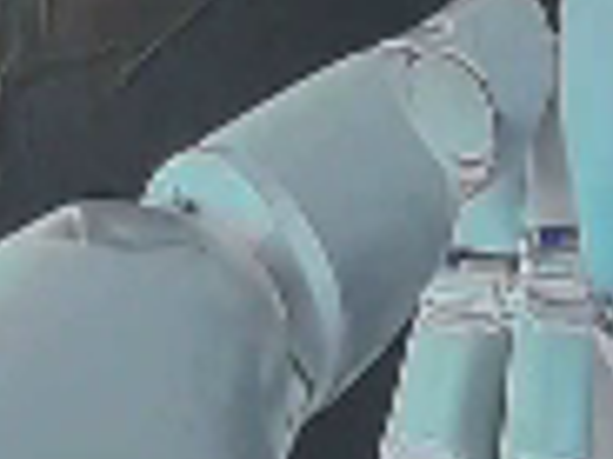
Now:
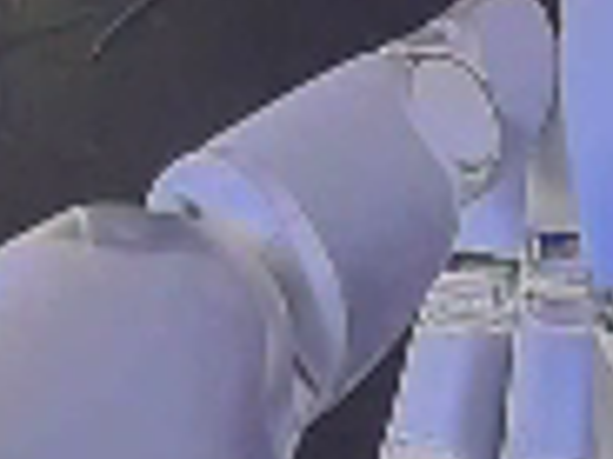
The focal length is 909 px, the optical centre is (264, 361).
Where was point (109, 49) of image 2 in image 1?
[135, 83]
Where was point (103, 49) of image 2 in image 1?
[128, 83]
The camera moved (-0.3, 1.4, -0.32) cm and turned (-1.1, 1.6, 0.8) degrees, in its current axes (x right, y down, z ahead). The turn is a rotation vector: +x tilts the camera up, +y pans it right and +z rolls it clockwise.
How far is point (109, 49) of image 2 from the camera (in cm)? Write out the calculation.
In image 1: (135, 83)
Lens distortion: too large to triangulate
Depth by eye ≈ 104.8 cm
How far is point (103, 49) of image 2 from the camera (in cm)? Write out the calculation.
In image 1: (128, 83)
Lens distortion: too large to triangulate
Depth by eye ≈ 105.3 cm
